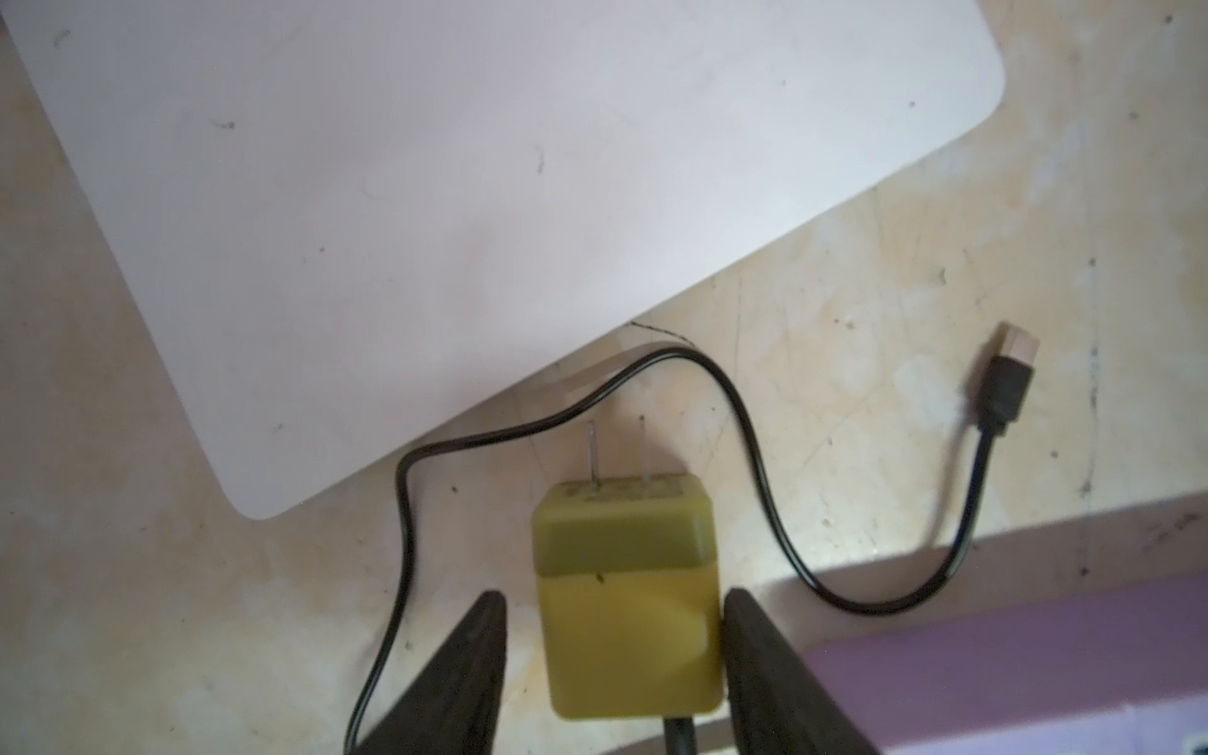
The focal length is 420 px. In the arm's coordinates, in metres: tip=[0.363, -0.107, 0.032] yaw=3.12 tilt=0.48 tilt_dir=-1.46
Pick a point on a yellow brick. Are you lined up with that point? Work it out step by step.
Yellow brick: pixel (627, 587)
Where the gripper would land: (608, 613)
Offset right in the picture ≈ 0.004 m
Offset up in the picture ≈ 0.009 m
Picture right, in the arm's axes = (cos(yaw), sin(yaw)) = (cos(3.12), sin(3.12)) = (-1.000, 0.022)
Picture up, in the arm's axes = (-sin(yaw), cos(yaw)) = (-0.022, -1.000)
Move = offset right · picture right + offset up · picture up = 0.004 · (-1.000, 0.022) + 0.009 · (-0.022, -1.000) = (-0.004, -0.009) m
Goal = tip + move = (0.363, -0.107) + (-0.004, -0.009) = (0.359, -0.116) m
Distance to move = √((-0.004)² + (-0.009)²) = 0.010 m
Lined up (within 0.02 m)? 0.010 < 0.02, so yes
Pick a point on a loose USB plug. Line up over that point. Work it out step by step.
Loose USB plug: pixel (1009, 372)
Where the gripper would land: (608, 613)
Offset right in the picture ≈ 0.099 m
Offset up in the picture ≈ 0.050 m
Picture right, in the arm's axes = (cos(yaw), sin(yaw)) = (cos(3.12), sin(3.12)) = (-1.000, 0.022)
Picture up, in the arm's axes = (-sin(yaw), cos(yaw)) = (-0.022, -1.000)
Move = offset right · picture right + offset up · picture up = 0.099 · (-1.000, 0.022) + 0.050 · (-0.022, -1.000) = (-0.100, -0.048) m
Goal = tip + move = (0.363, -0.107) + (-0.100, -0.048) = (0.263, -0.155) m
Distance to move = √((-0.100)² + (-0.048)²) = 0.111 m
Already lined up (within 0.02 m)? 0.111 ≥ 0.02, so no
